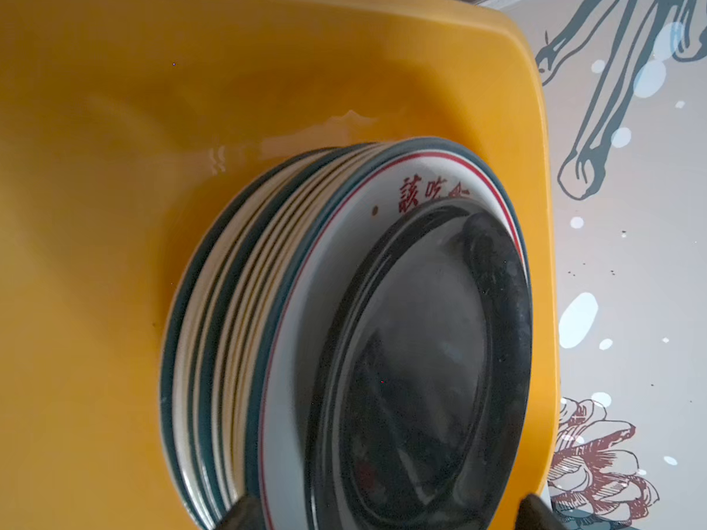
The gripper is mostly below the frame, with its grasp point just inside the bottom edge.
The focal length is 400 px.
Q: Along the approach direction, how far must the gripper still advance to reach the plastic bin near x=10, y=251? No need to be exact.
A: 4 cm
Q: To line the tool tip up with the plastic bin near x=10, y=251, do you move up or down in the image?
A: up
Q: Please say if the plastic bin near x=10, y=251 is on the left or right of the tool.
A: left
